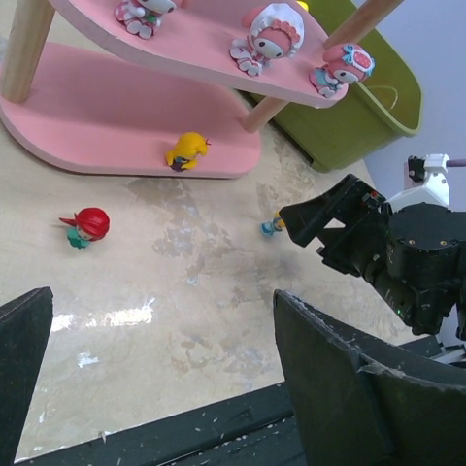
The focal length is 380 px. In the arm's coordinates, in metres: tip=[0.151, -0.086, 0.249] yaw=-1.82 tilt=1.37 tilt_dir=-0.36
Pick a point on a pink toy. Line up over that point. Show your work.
Pink toy: pixel (276, 36)
Spot straight below the gripper: (32, 377)
Offset right in the picture: about 0.104 m
Offset up in the picture: about 0.248 m
Picture right, in the arm's axes = (cos(yaw), sin(yaw)) = (cos(-1.82), sin(-1.82)) = (-0.247, -0.969)
Picture up, in the arm's axes = (-sin(yaw), cos(yaw)) = (0.969, -0.247)
Move = offset right * picture right + offset up * picture up = 0.104 * (-0.247, -0.969) + 0.248 * (0.969, -0.247) = (0.215, -0.162) m
Goal = tip + move = (0.151, -0.086) + (0.215, -0.162) = (0.366, -0.248) m
Length of the move = sqrt(0.215^2 + (-0.162)^2) = 0.269 m
Already lined up (within 0.02 m)? 0.269 >= 0.02, so no
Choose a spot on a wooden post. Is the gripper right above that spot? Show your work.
Wooden post: pixel (27, 38)
Spot straight below the gripper: (32, 377)
Offset right in the picture: about -0.076 m
Offset up in the picture: about 0.262 m
Picture right, in the arm's axes = (cos(yaw), sin(yaw)) = (cos(-1.82), sin(-1.82)) = (-0.247, -0.969)
Picture up, in the arm's axes = (-sin(yaw), cos(yaw)) = (0.969, -0.247)
Move = offset right * picture right + offset up * picture up = -0.076 * (-0.247, -0.969) + 0.262 * (0.969, -0.247) = (0.273, 0.009) m
Goal = tip + move = (0.151, -0.086) + (0.273, 0.009) = (0.424, -0.077) m
Length of the move = sqrt(0.273^2 + 0.009^2) = 0.273 m
Lined up (within 0.02 m)? 0.273 >= 0.02, so no
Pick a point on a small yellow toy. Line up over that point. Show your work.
Small yellow toy: pixel (191, 145)
Spot straight below the gripper: (32, 377)
Offset right in the picture: about 0.120 m
Offset up in the picture: about 0.259 m
Picture right, in the arm's axes = (cos(yaw), sin(yaw)) = (cos(-1.82), sin(-1.82)) = (-0.247, -0.969)
Picture up, in the arm's axes = (-sin(yaw), cos(yaw)) = (0.969, -0.247)
Move = offset right * picture right + offset up * picture up = 0.120 * (-0.247, -0.969) + 0.259 * (0.969, -0.247) = (0.221, -0.180) m
Goal = tip + move = (0.151, -0.086) + (0.221, -0.180) = (0.372, -0.266) m
Length of the move = sqrt(0.221^2 + (-0.180)^2) = 0.285 m
Already lined up (within 0.02 m)? 0.285 >= 0.02, so no
